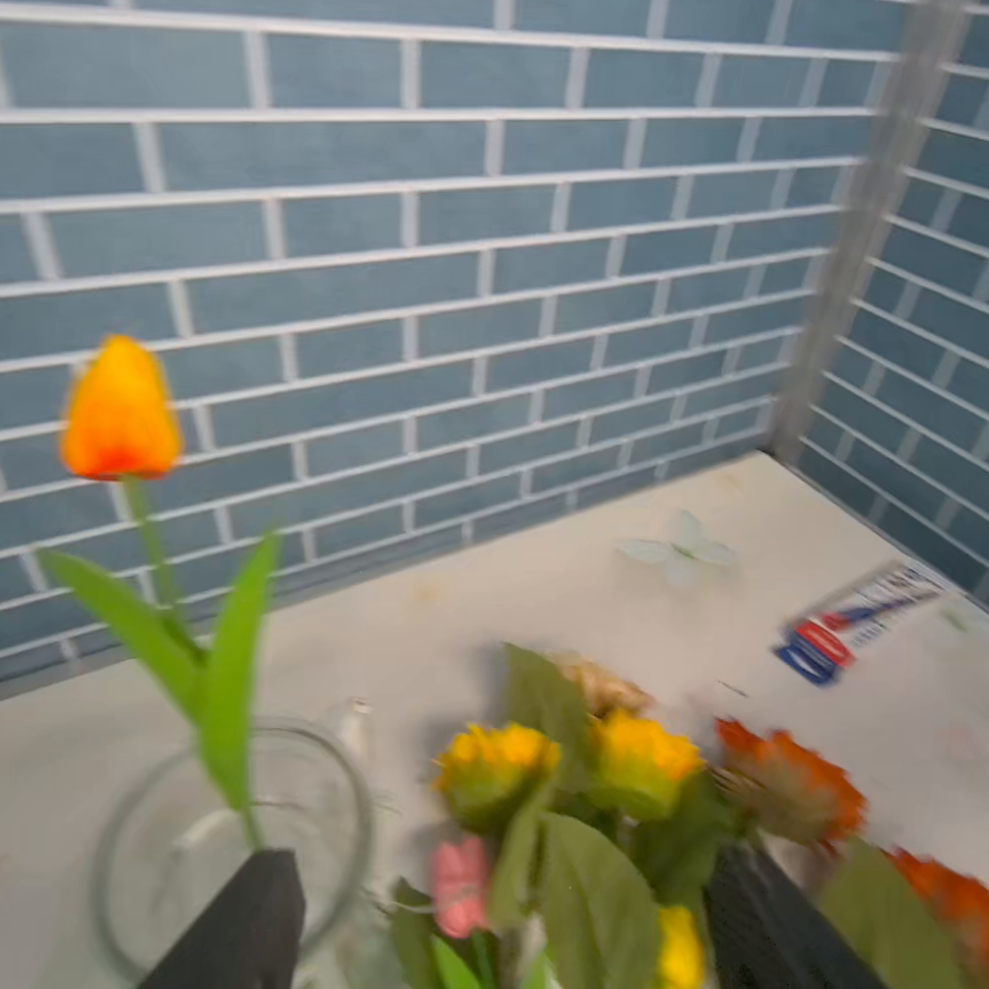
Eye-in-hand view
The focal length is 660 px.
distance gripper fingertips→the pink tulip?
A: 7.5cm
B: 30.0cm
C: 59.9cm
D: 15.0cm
B
